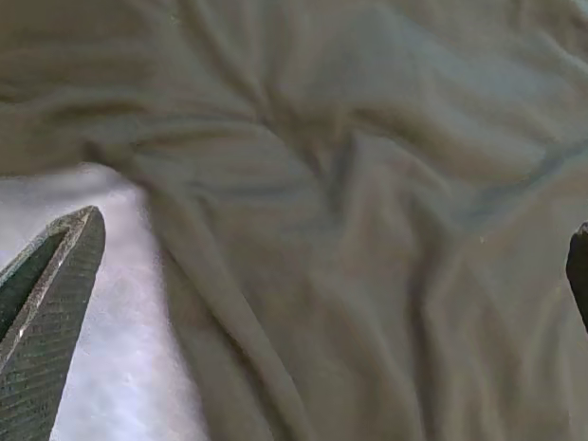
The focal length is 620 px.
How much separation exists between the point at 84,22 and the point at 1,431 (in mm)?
192

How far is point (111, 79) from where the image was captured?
227mm

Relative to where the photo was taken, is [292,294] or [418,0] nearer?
[292,294]

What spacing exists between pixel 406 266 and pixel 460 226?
0.04 m

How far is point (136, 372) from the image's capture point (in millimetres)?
201

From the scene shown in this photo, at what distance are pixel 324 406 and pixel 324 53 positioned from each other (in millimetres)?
146

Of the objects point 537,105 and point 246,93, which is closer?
point 246,93

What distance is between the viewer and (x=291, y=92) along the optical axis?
257mm

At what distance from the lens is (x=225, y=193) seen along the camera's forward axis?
0.23 metres

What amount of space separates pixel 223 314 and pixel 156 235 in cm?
3.6

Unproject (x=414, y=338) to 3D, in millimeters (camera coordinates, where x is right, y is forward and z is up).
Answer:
(50, 253, -49)

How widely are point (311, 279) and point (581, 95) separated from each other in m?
0.22

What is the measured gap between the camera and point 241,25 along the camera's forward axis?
0.826ft

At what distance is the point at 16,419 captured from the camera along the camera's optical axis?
0.08 m

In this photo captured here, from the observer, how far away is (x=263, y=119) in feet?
0.81

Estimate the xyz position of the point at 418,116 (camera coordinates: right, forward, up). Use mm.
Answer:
(56, 280, 47)

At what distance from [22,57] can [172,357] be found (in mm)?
129

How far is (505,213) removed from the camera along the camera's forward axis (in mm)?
295

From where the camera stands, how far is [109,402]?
0.20 m

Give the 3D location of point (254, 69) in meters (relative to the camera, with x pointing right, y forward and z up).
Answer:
(-0.016, 0.251, 0.060)

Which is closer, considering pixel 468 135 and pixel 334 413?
pixel 334 413
